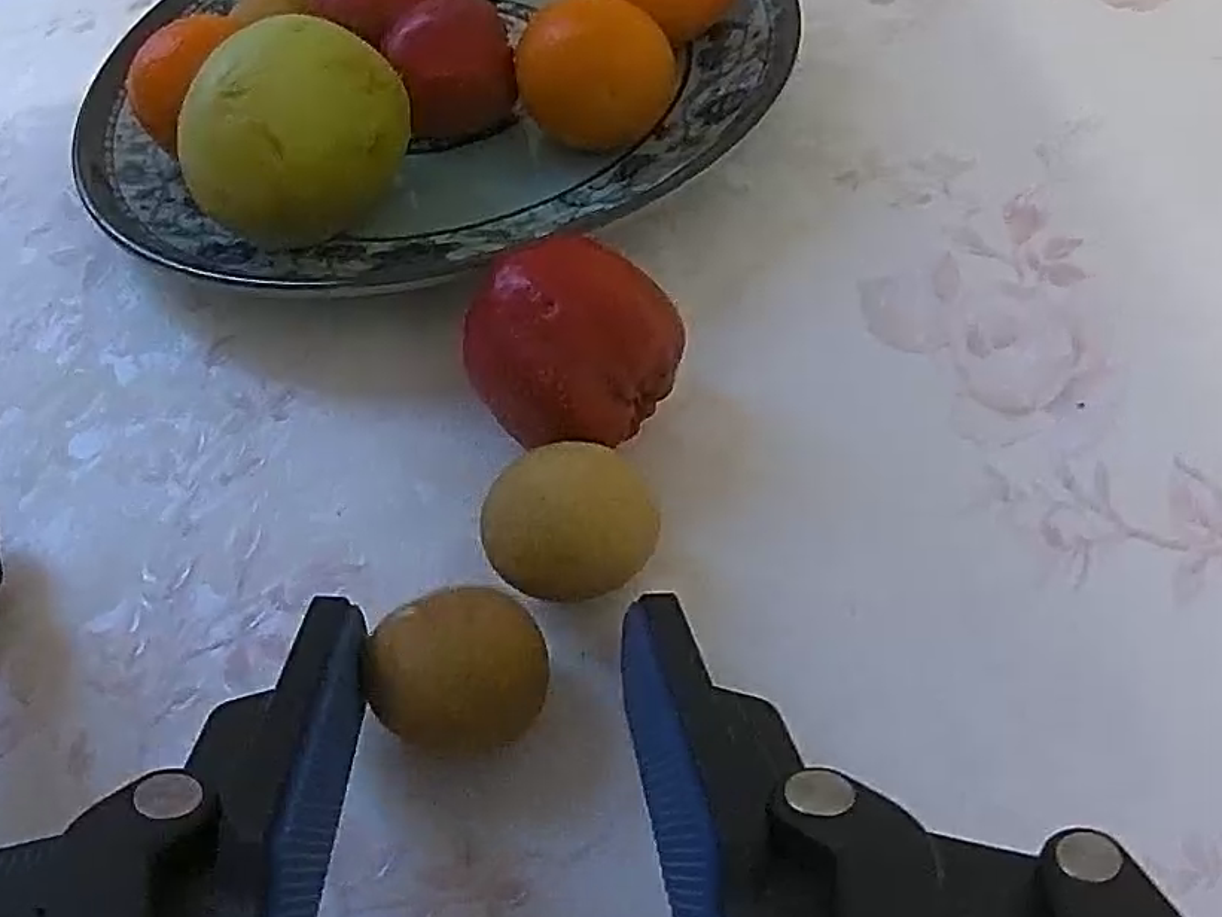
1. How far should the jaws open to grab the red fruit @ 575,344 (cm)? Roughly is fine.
Approximately 3 cm.
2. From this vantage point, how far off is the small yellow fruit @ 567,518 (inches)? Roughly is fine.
Maybe 5 in.
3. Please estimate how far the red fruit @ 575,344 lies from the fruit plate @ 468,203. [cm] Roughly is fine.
Around 6 cm.
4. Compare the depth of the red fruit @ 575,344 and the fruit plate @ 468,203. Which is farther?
the fruit plate
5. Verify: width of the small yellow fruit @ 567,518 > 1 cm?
Yes
